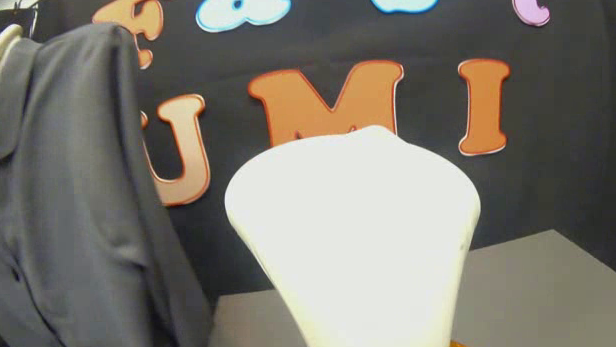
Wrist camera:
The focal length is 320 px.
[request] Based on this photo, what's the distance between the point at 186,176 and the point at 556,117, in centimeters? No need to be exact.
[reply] 125 cm
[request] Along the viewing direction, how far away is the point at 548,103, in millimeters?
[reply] Estimated at 897 mm.
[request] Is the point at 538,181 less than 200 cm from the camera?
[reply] Yes.
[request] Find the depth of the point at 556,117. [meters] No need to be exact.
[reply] Depth: 0.91 m.
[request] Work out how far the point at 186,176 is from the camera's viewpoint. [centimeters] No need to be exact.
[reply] Maybe 81 cm.
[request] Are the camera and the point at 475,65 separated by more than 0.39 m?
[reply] Yes.
